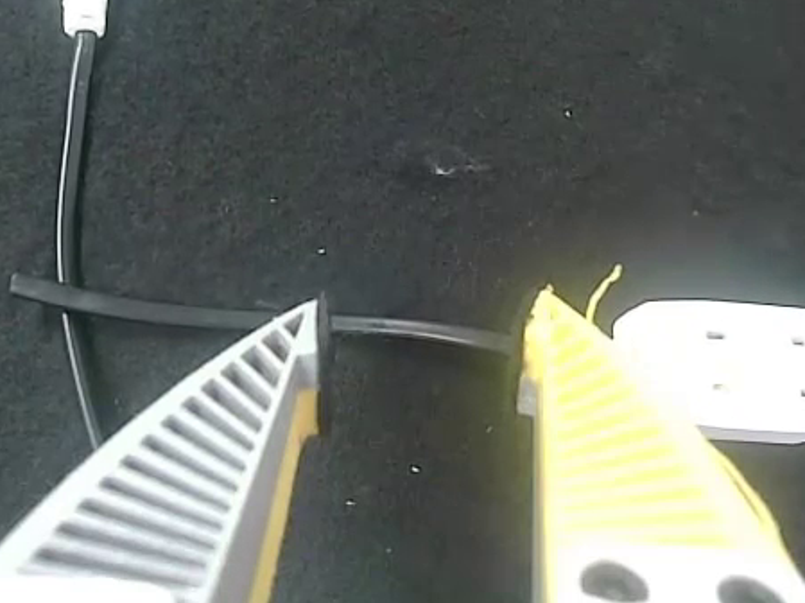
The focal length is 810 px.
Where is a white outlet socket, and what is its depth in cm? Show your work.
Pixel: (739, 370)
Endpoints: (727, 439), (734, 301)
Span in pixels = √((734 - 727)² + (439 - 301)²) = 138 px
Physical span ≈ 3.2 cm
Distance = focal length · physical span / span in pixels = 810 · 3.2 / 138 = 18.8 cm
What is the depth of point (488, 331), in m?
0.20
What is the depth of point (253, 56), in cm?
22.2
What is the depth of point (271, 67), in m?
0.22
